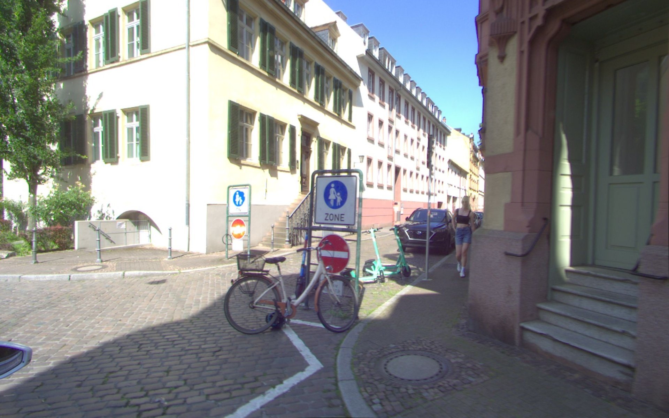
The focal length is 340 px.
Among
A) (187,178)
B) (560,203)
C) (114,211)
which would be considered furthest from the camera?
(114,211)

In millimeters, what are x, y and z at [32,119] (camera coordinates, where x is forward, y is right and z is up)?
(11502, -10156, 3100)

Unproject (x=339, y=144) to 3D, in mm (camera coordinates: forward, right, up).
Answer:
(19570, 245, 3917)

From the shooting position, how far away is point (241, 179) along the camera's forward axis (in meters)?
12.1

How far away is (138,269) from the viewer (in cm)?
838

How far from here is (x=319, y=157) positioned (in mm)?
17324

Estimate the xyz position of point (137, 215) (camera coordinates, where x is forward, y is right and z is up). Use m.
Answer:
(13.01, -7.51, 0.01)

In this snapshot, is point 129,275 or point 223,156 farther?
point 223,156

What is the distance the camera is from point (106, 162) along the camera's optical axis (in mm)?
12985

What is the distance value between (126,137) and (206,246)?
217 inches

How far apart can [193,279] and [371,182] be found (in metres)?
17.7

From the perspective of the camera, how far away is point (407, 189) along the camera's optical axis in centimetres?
3101

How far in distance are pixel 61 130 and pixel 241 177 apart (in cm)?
672

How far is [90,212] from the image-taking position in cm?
1209

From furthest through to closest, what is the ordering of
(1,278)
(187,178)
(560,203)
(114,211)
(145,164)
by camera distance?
(114,211), (145,164), (187,178), (1,278), (560,203)

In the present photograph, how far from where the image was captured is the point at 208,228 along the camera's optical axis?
10.9 m

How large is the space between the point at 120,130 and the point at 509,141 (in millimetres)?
13386

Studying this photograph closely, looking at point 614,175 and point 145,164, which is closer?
point 614,175

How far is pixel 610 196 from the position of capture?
12.3 ft

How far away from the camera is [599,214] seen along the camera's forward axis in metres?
3.81

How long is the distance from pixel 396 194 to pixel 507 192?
2619 cm

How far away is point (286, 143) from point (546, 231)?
12.5 metres

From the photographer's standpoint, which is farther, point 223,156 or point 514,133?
point 223,156
